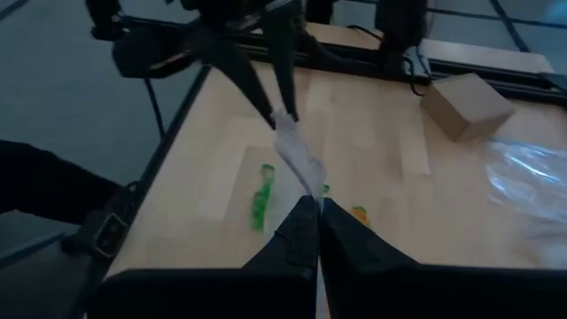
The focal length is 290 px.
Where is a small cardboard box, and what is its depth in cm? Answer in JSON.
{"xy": [467, 107], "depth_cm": 48.4}
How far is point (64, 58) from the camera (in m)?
1.69
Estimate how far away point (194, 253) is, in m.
0.37
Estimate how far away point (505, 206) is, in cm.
43.3
